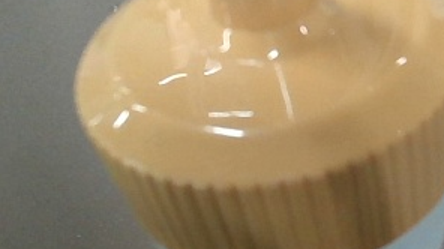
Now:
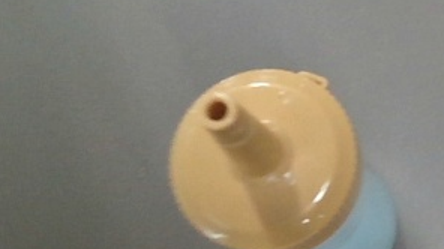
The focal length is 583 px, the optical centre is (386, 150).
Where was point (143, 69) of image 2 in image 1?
hidden
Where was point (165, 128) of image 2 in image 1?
out of view
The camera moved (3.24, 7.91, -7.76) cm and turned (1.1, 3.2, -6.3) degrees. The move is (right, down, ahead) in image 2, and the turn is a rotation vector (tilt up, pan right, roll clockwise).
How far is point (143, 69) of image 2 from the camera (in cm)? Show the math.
Match in image 1: hidden, so can't triangulate
Estimated depth ~ 33.6 cm
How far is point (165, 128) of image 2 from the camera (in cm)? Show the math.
Match in image 1: out of view, so can't triangulate
Estimated depth ~ 32.8 cm
